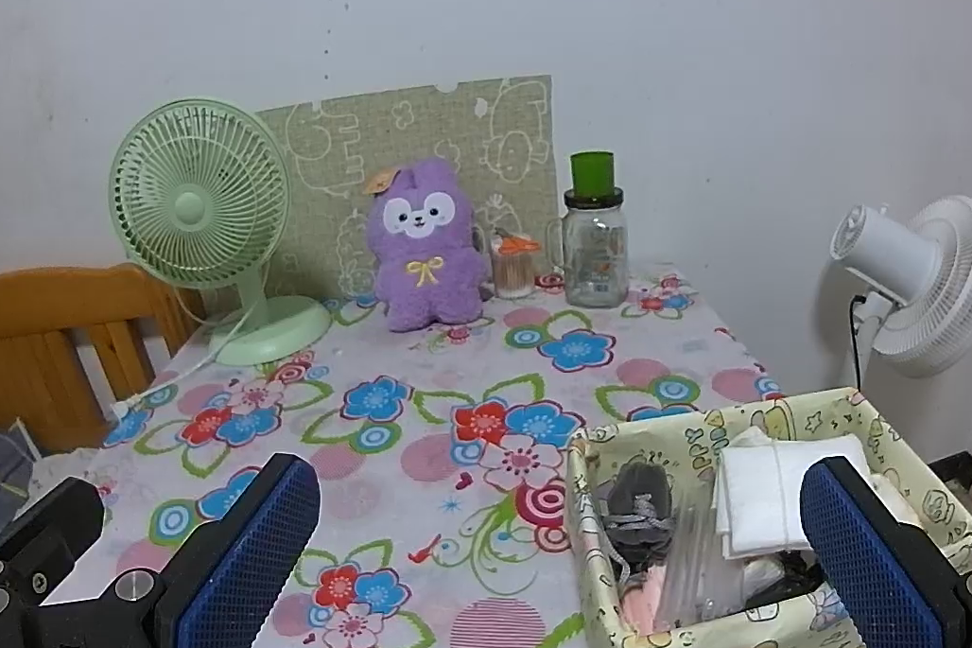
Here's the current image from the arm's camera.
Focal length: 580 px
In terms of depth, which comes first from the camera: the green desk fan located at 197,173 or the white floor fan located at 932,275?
green desk fan
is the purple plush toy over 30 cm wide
No.
